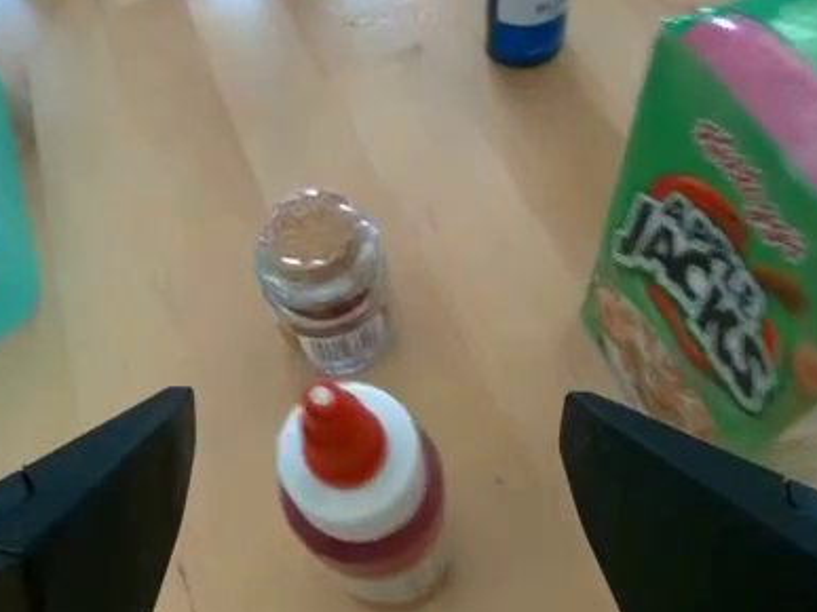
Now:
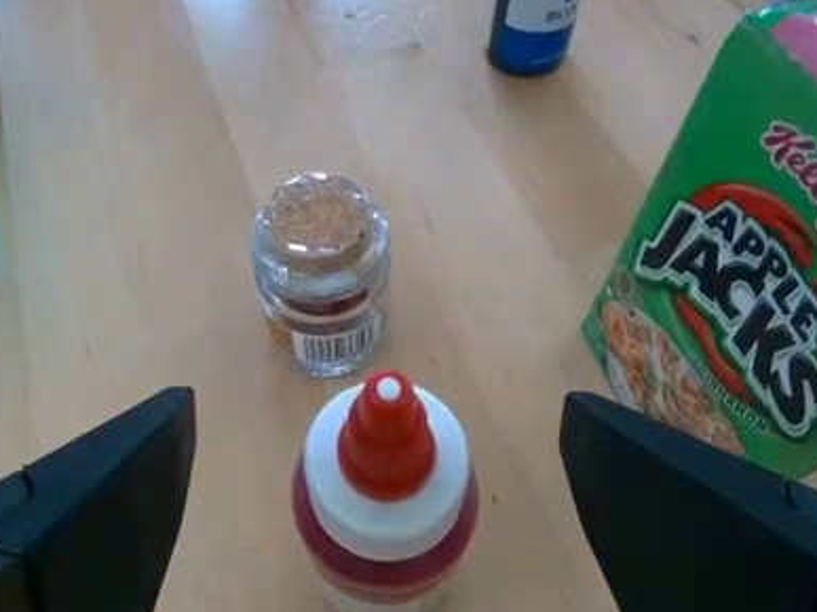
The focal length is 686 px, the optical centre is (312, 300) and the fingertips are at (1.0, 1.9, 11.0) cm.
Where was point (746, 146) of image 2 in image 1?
[684, 141]
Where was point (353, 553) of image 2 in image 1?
[331, 537]
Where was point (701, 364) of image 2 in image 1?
[675, 344]
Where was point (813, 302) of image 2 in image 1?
[751, 285]
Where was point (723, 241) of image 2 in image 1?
[677, 229]
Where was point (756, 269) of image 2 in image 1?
[705, 254]
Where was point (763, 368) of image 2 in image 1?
[720, 347]
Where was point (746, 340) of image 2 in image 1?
[704, 321]
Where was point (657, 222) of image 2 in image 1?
[624, 213]
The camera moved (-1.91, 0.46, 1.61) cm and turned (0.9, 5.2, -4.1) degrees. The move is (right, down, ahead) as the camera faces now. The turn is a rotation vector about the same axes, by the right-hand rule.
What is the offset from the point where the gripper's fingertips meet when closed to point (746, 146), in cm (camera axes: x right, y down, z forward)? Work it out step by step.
Match in image 1: (684, 141)
Lens distortion: small
Without the rotation = (684, 141) rotated by (-0.9, -5.2, 4.1) degrees = (615, 183)
Disparity in x = 615 - 746 = -131 px
Pixels from centre = 615 - 312 = 303 px
Depth = (focal length * move right - pixels from centre * move ahead) / disparity = (686 * (-1.91) - 303 * 1.61) / (-131) = (-1310.26 - 487.83) / (-131) = -1798.09 / (-131) = 13.7 cm
Right of the camera = (x - centre x) * depth / focal length = (746 - 312) * 13.7 / 686 = 8.7 cm
Down from the camera = (y - centre y) * depth / focal length = (146 - 300) * 13.7 / 686 = -3.1 cm
From the fingertips = (right, down, depth) - fingertips = (8.7, -3.1, 13.7) - (1.0, 1.9, 11.0) = (7.7, -5.0, 2.7) cm
Is that point where the fingertips would close? no
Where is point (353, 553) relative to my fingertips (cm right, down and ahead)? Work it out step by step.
Match in image 1: (331, 537)
Lens distortion: small
Without the rotation = (331, 537) rotated by (-0.9, -5.2, 4.1) degrees = (251, 548)
Disparity in x = 251 - 353 = -102 px
Pixels from centre = 251 - 312 = -61 px
Depth = (focal length * move right - pixels from centre * move ahead) / disparity = (686 * (-1.91) - (-61) * 1.61) / (-102) = (-1310.26 - (-98.21)) / (-102) = -1212.05 / (-102) = 11.9 cm
Right of the camera = (x - centre x) * depth / focal length = (353 - 312) * 11.9 / 686 = 0.7 cm
Down from the camera = (y - centre y) * depth / focal length = (553 - 300) * 11.9 / 686 = 4.4 cm
From the fingertips = (right, down, depth) - fingertips = (0.7, 4.4, 11.9) - (1.0, 1.9, 11.0) = (-0.3, 2.5, 0.9) cm
Is that point where the fingertips would close? no
